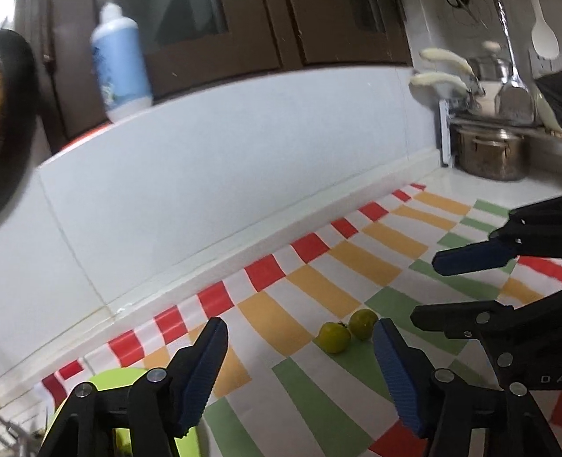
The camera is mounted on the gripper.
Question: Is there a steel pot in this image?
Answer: yes

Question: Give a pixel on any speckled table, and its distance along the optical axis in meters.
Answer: not in view

